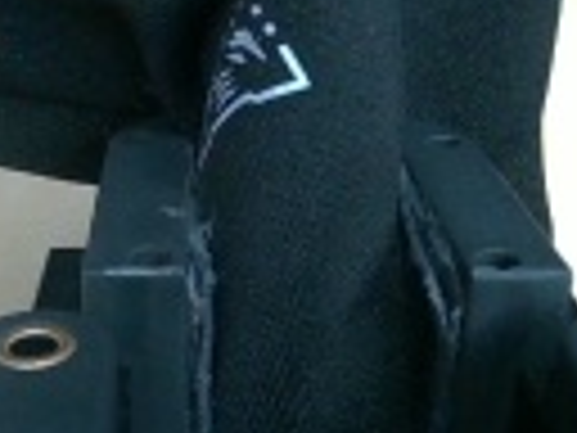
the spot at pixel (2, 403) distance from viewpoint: 2.5 in
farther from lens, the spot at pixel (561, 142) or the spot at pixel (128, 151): the spot at pixel (561, 142)
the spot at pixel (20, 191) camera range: 7.4 in
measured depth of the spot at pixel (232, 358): 3.5 in
